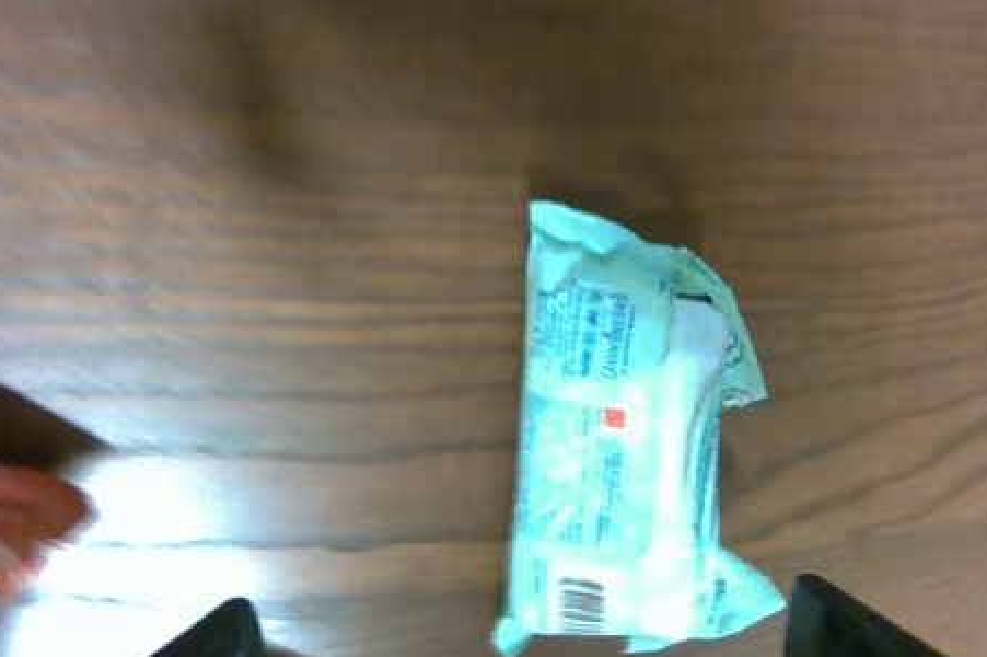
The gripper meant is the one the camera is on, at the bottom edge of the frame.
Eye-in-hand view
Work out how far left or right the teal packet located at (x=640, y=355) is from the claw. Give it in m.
0.031 m to the right

